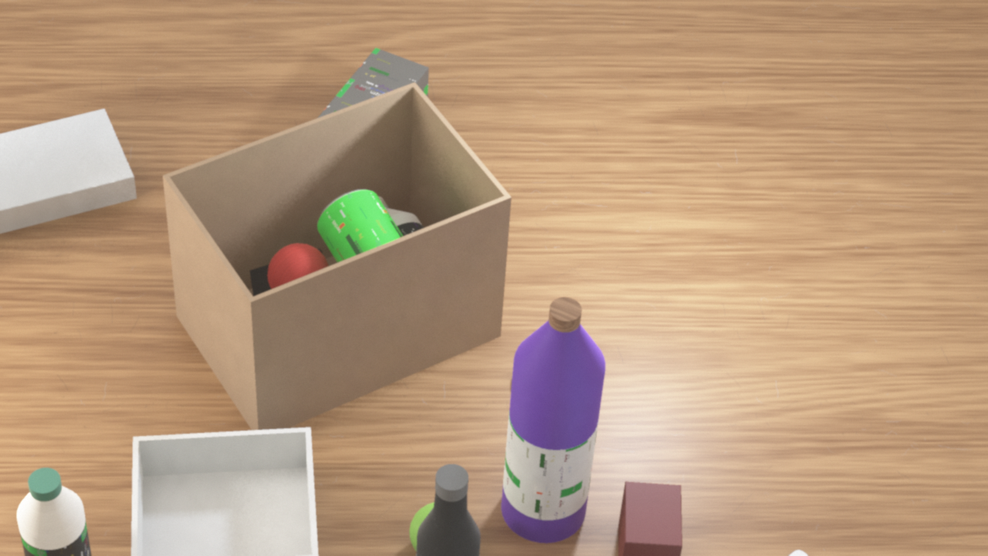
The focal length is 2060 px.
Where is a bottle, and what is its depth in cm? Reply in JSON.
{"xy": [553, 427], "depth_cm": 196.2}
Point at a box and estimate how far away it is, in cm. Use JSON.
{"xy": [651, 520], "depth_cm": 203.4}
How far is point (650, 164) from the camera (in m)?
2.484
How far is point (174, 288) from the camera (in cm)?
224.7
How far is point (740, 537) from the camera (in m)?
2.119
